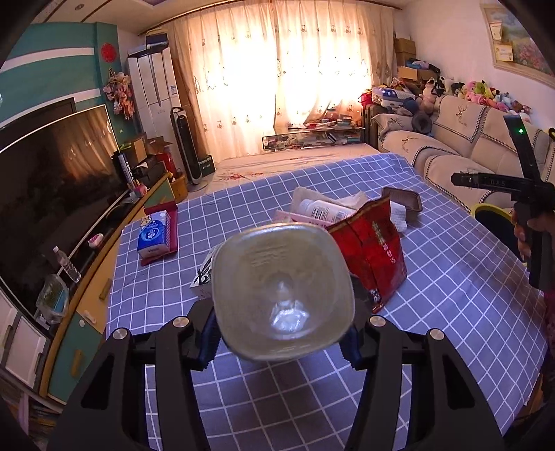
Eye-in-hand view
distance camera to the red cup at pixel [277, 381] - not in this picture
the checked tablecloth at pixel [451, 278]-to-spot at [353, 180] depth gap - 20.9 cm
